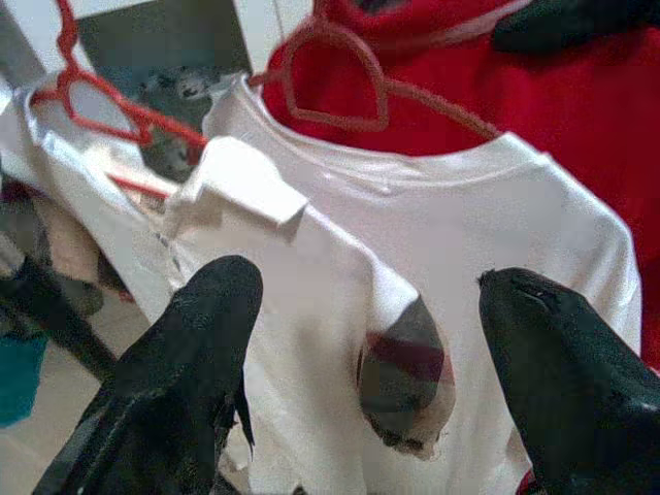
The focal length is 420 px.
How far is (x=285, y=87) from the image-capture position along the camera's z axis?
11.67 inches

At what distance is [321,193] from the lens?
0.295 m

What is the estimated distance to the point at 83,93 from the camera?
9.83 inches

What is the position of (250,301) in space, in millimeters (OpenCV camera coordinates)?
(-19, 12, 94)

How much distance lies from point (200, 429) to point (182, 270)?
239 mm

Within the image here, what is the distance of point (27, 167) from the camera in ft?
1.017

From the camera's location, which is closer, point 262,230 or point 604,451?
point 604,451

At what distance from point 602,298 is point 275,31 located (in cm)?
67.4

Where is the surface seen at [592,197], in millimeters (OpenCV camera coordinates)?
(137, -28, 220)

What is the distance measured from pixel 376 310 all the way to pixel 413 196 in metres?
0.085

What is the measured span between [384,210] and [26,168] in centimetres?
26.9

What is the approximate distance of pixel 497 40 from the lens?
0.248m

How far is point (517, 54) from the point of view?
25.0 centimetres

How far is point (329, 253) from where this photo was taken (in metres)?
0.214

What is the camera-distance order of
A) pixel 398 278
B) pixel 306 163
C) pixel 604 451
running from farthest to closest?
pixel 306 163, pixel 398 278, pixel 604 451

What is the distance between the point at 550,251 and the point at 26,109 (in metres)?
0.337

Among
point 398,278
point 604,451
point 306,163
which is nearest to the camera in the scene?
point 604,451

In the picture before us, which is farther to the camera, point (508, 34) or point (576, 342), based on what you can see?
point (508, 34)

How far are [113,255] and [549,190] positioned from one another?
321 millimetres

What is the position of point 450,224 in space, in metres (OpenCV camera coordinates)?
(0.073, -0.016, 0.263)

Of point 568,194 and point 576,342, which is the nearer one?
point 576,342

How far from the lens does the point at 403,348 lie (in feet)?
0.694

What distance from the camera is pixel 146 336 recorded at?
68 mm
